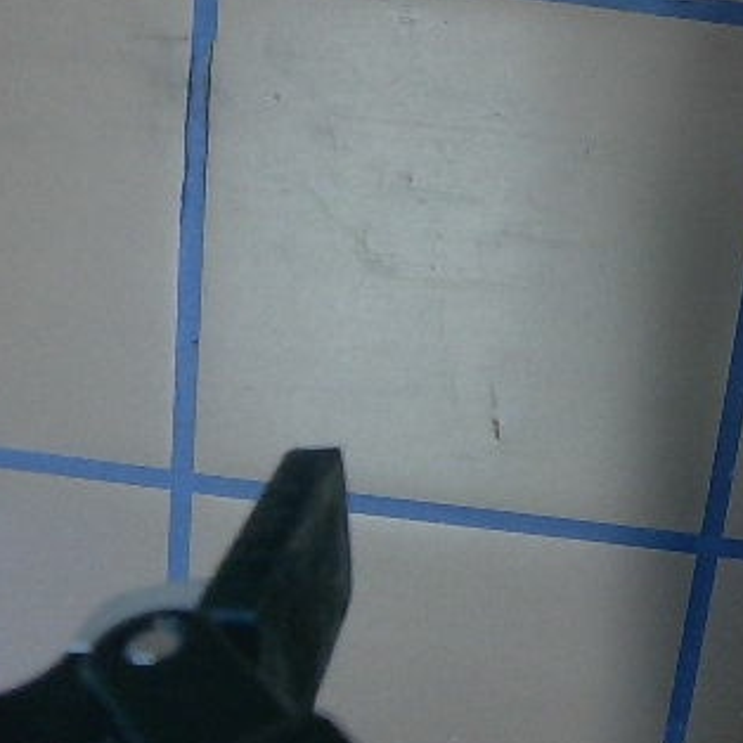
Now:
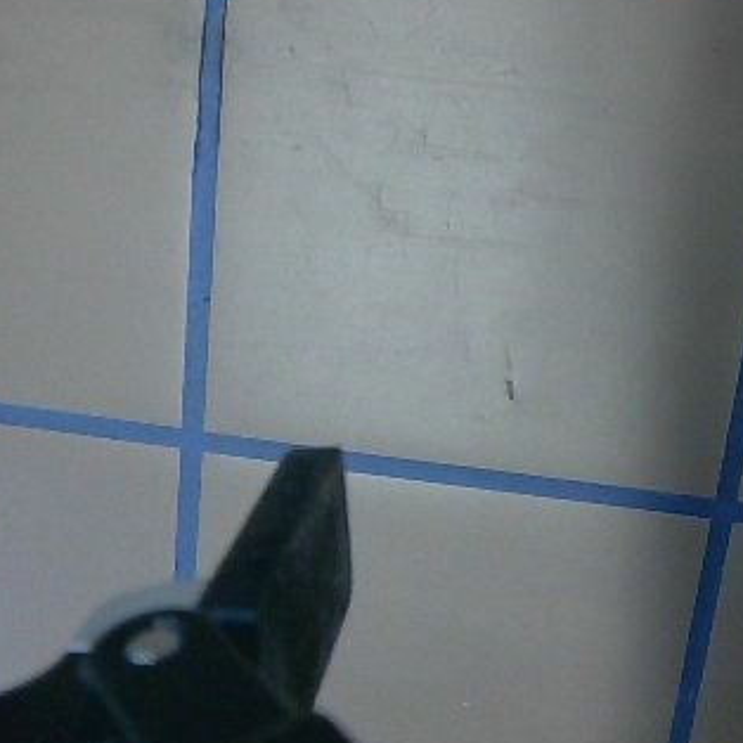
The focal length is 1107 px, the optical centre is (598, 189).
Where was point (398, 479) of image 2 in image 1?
[384, 517]
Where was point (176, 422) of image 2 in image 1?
[165, 463]
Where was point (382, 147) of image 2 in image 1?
[367, 191]
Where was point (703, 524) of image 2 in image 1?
[690, 559]
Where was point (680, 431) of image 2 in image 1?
[665, 468]
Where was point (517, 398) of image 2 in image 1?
[503, 437]
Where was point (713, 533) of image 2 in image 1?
[699, 569]
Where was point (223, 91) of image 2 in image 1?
[209, 137]
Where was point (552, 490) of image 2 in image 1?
[539, 528]
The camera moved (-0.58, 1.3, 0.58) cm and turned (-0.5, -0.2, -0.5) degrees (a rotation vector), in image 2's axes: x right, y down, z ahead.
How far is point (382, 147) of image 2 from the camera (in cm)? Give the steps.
Same point in image 1: (367, 191)
Lens distortion: small
Without the rotation = (367, 191) rotated by (0.5, 0.2, 0.5) degrees = (371, 179)
Shift in y = 179 - 147 = 32 px
Pixels from centre = 179 - 189 = -10 px
Depth = (focal length * move down - pixels from centre * move ahead) / shift = (1107 * 1.3 - (-10) * 0.58) / 32 = (1439.1 - (-5.8)) / 32 = 1444.9 / 32 = 45.2 cm
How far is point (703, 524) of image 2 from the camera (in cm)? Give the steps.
Same point in image 1: (690, 559)
Lens distortion: small
Without the rotation = (690, 559) rotated by (0.5, 0.2, 0.5) degrees = (690, 549)
Shift in y = 549 - 524 = 25 px
Pixels from centre = 549 - 189 = 360 px
Depth = (focal length * move down - pixels from centre * move ahead) / shift = (1107 * 1.3 - 360 * 0.58) / 25 = (1439.1 - 208.8) / 25 = 1230.3 / 25 = 49.2 cm
